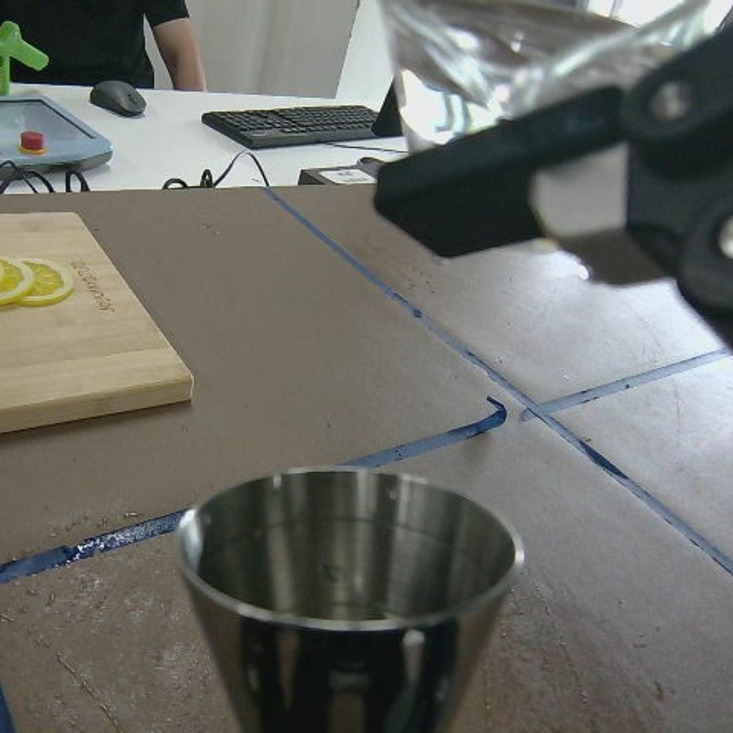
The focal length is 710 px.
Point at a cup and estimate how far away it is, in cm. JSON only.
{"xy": [350, 588], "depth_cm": 13.6}
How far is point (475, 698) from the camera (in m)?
0.311
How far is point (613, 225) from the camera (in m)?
0.124
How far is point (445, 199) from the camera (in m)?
0.149
